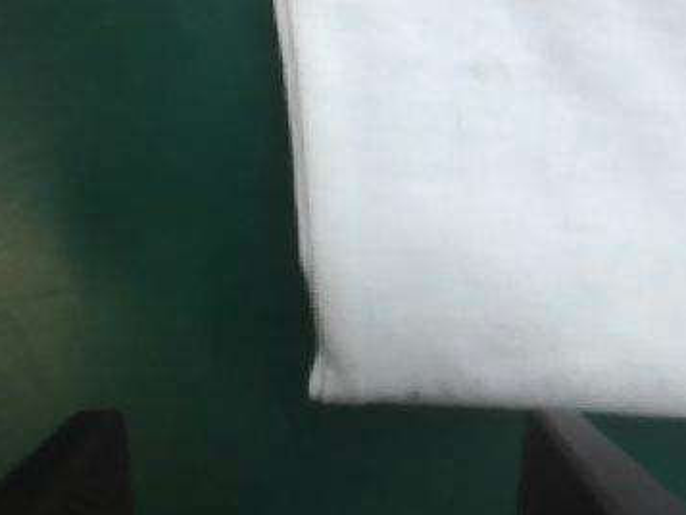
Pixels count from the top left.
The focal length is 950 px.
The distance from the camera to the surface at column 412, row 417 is 154 mm.
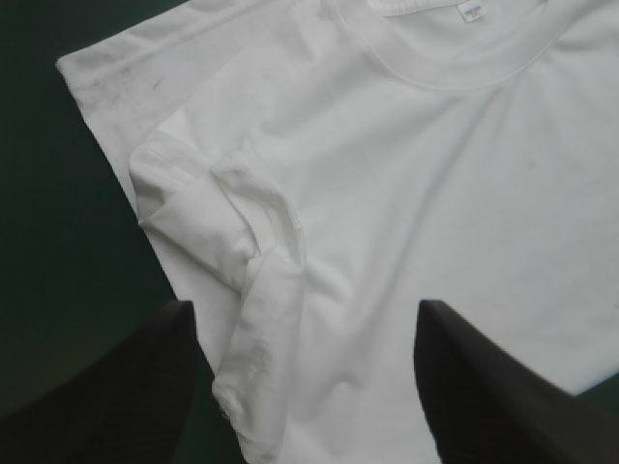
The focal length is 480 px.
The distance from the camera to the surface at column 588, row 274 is 316 mm.
